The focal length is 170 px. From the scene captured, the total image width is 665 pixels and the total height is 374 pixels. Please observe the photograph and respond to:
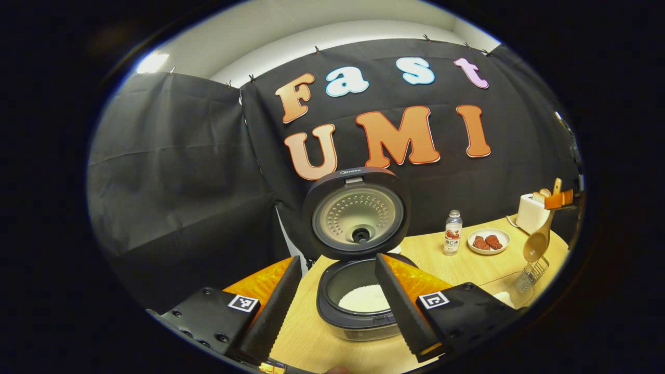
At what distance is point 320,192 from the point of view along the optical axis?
0.31 m

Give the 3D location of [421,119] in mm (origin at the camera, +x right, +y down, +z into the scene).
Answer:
(393, -347, 605)

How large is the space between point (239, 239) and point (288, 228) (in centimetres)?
39.1

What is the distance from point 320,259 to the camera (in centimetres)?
69.3

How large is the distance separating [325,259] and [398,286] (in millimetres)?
670

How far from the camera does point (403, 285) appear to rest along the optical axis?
3.37 inches

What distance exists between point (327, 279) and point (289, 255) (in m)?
0.89

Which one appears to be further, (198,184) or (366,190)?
(198,184)

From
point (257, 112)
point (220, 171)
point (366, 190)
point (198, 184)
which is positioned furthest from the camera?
point (257, 112)

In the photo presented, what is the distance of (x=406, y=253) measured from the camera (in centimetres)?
59.1

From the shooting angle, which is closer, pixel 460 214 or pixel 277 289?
pixel 277 289

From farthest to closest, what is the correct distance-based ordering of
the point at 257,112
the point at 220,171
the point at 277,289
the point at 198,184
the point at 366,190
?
the point at 257,112, the point at 220,171, the point at 198,184, the point at 366,190, the point at 277,289

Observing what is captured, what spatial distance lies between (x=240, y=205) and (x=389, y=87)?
3.382ft

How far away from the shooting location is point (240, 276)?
66.8 centimetres

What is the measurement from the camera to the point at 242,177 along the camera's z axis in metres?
0.86

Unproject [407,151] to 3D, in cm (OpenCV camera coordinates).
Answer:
(33.1, -18.6, 67.7)

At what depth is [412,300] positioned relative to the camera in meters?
0.07

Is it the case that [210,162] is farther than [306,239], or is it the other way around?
[306,239]

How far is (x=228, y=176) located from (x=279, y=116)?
50.3cm

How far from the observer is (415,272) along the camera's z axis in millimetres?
100

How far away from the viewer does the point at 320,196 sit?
0.32 m

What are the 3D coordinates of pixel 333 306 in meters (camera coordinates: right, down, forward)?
(0.001, 0.243, 0.231)

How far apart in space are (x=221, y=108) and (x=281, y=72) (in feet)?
1.56
